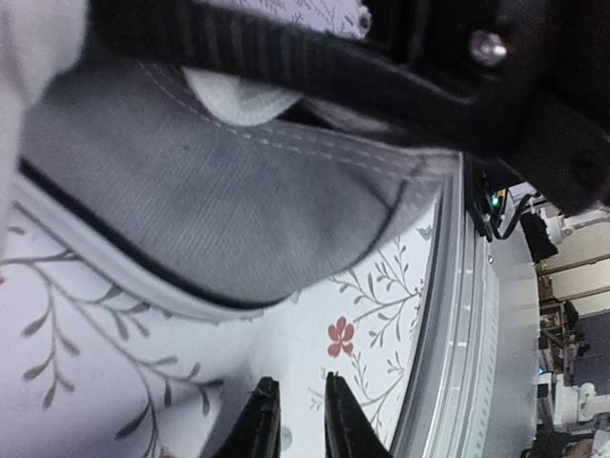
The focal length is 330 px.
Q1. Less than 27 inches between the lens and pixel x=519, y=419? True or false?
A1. true

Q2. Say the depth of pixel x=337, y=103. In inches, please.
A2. about 2.0 inches

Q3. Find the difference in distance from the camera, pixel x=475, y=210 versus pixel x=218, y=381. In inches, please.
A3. about 8.5 inches

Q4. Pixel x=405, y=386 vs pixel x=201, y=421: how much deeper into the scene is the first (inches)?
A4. about 3.0 inches

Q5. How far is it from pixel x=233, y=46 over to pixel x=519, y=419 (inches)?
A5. about 21.2 inches

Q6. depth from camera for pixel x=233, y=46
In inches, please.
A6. about 1.6 inches

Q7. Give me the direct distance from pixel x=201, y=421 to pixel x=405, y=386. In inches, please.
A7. about 4.7 inches

